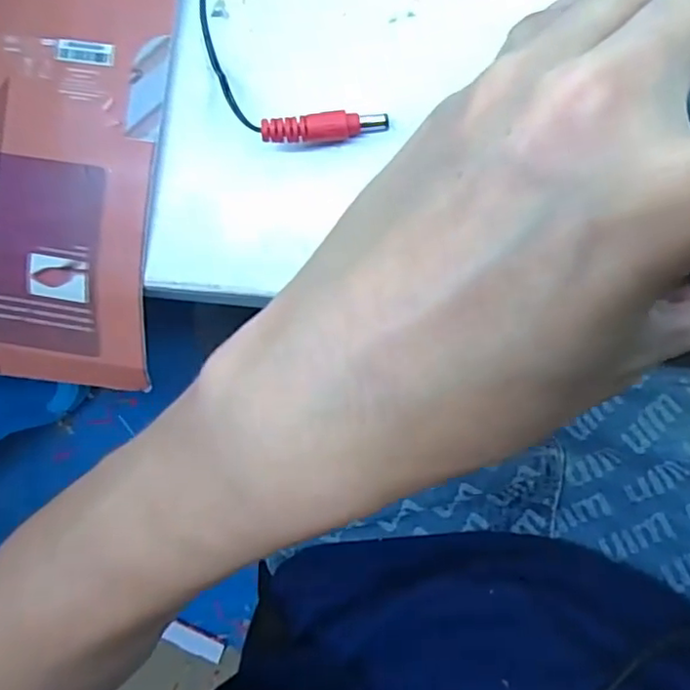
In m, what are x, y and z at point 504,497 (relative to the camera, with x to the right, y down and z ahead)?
(0.107, 0.100, 0.411)

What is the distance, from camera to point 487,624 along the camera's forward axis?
1.157 feet

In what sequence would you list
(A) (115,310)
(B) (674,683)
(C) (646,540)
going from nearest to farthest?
(A) (115,310) < (B) (674,683) < (C) (646,540)

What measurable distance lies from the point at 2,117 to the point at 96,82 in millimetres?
41

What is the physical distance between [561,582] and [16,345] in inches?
12.66

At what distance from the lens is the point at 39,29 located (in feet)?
0.779

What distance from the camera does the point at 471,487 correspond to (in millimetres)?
387

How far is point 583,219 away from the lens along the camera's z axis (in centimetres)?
9.8

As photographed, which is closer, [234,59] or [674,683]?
[234,59]

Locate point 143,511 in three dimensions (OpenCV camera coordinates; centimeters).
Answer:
(-4.8, 4.0, 15.8)

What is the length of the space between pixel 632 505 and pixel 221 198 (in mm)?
309

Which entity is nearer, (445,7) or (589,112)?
(589,112)

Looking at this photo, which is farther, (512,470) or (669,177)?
(512,470)

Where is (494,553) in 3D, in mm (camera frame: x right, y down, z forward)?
(93, 128, 385)

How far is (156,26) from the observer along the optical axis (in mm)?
225

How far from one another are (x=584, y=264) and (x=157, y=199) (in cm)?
17.8

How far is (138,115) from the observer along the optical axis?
229 millimetres

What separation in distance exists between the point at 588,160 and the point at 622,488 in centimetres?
33.0

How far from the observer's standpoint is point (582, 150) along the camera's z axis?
9.8 cm

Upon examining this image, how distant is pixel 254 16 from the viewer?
8.72 inches

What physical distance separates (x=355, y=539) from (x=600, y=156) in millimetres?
349

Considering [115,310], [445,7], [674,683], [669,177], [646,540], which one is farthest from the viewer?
[646,540]

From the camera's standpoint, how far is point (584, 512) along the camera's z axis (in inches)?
15.42
